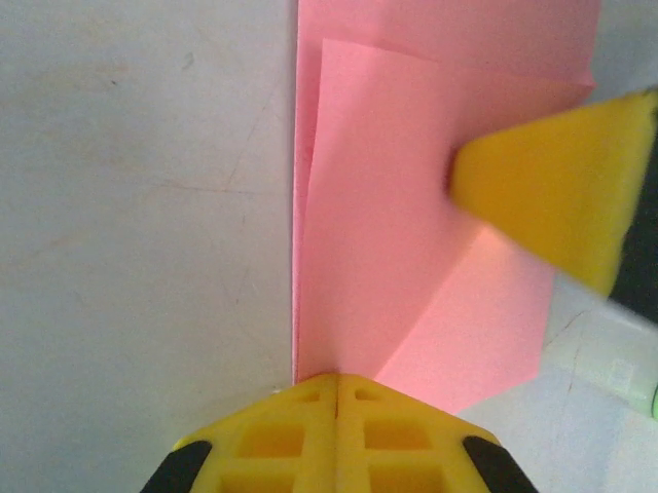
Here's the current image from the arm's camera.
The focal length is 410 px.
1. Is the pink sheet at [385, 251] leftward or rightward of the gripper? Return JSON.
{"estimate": "right"}
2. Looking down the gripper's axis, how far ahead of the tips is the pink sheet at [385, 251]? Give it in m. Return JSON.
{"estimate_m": 0.012}
